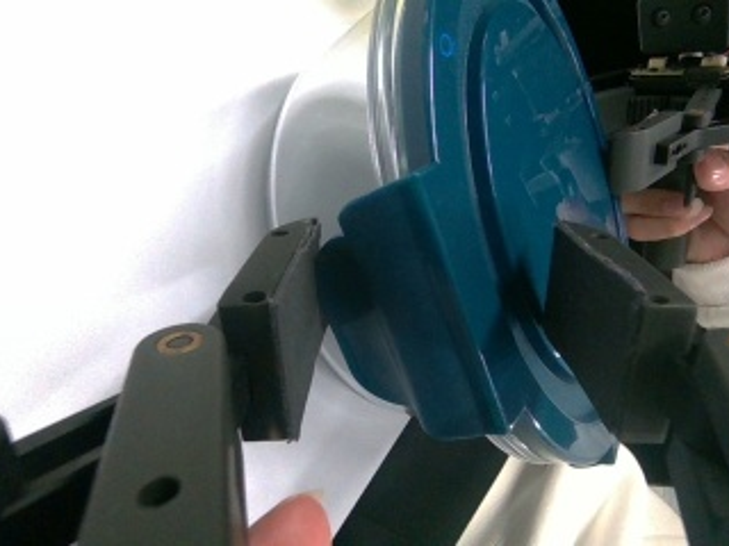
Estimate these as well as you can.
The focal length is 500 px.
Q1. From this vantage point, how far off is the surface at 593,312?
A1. It's roughly 8.5 centimeters from the lens.

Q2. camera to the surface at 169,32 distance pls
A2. It's about 14.0 centimeters away.

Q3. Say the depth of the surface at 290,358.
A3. 8.2 centimeters.

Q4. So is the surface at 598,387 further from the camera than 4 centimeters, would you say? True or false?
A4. true

